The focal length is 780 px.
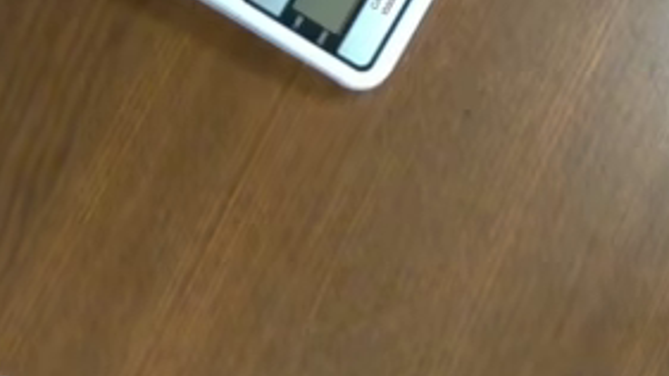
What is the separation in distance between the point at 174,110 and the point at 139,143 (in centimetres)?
1.8

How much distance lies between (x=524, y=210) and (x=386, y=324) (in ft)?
0.229

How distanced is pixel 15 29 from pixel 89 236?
0.084m

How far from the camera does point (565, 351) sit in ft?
0.984

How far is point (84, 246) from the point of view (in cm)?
29.8

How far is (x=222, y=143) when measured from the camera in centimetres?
30.0

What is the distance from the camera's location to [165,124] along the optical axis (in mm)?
299

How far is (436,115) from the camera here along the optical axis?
0.301 metres

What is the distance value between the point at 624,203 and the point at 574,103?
0.146ft

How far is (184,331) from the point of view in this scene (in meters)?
0.297

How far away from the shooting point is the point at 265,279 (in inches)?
11.75

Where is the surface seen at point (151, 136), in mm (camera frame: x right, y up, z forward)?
(-69, 20, 299)

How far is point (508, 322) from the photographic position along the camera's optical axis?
0.300 m

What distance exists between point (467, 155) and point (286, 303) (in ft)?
0.296

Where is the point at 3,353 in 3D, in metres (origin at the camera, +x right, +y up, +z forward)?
(-0.122, -0.061, 0.296)

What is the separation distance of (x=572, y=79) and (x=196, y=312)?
0.173m

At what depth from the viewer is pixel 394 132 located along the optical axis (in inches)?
11.84

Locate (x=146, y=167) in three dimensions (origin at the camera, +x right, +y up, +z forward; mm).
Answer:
(-71, 8, 299)
